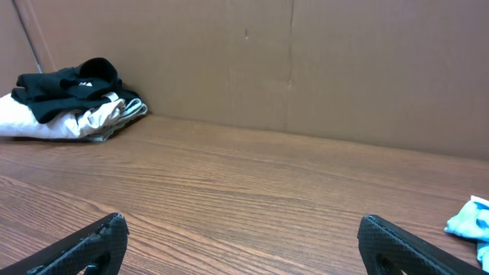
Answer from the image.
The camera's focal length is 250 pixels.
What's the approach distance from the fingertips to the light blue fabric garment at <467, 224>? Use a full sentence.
In the gripper's forward direction, the gap from the tips to the light blue fabric garment at <467, 224> measures 173 mm.
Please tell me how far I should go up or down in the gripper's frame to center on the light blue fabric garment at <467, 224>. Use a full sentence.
The up/down move of the end effector in its own frame that lines it up with the light blue fabric garment at <467, 224> is 166 mm down.
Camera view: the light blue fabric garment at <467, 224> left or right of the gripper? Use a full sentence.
From the hand's current position, the light blue fabric garment at <467, 224> is to the right.
